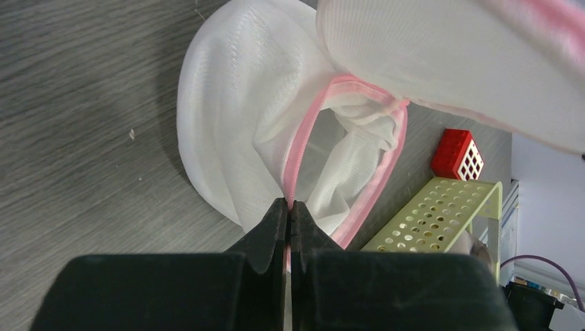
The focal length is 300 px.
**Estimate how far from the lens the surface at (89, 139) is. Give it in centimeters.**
16.6 cm.

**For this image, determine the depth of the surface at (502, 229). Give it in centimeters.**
Around 68.9 cm.

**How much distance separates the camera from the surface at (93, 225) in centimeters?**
Looks like 17.5 cm.

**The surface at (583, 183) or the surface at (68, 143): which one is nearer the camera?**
Pretty sure it's the surface at (68, 143).

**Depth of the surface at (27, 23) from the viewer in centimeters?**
The camera is 14.2 cm from the surface at (27, 23).

